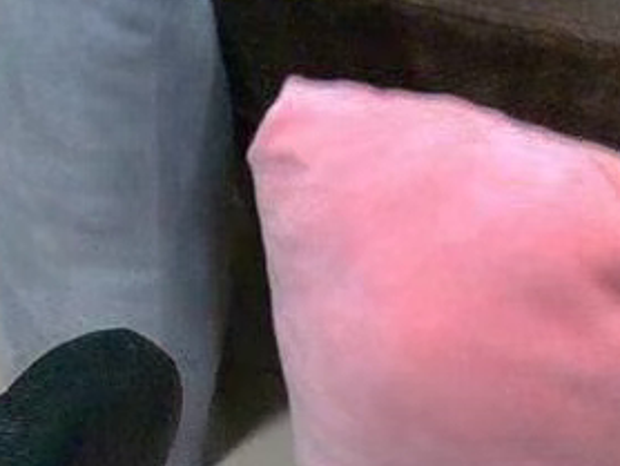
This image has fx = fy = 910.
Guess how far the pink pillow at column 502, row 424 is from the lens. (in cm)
Estimated at 37.3 cm.

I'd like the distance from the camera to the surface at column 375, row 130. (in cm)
It's 39.6 cm away.

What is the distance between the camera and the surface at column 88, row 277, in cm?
The camera is 51.9 cm from the surface at column 88, row 277.

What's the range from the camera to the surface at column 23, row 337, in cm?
Roughly 57.4 cm from the viewpoint.

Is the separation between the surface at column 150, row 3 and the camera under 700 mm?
Yep

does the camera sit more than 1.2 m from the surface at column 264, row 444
Nope

